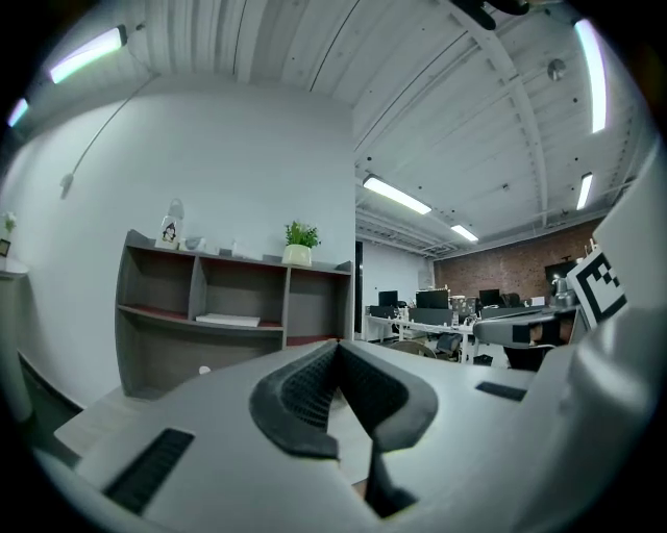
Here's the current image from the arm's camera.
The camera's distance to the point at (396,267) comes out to 435 centimetres.
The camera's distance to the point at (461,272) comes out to 408 centimetres.
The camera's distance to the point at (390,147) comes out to 156 centimetres.
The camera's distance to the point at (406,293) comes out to 433 centimetres.
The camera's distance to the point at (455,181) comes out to 191 centimetres.
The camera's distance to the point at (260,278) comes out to 59 centimetres.
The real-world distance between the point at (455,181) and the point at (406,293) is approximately 322 centimetres.
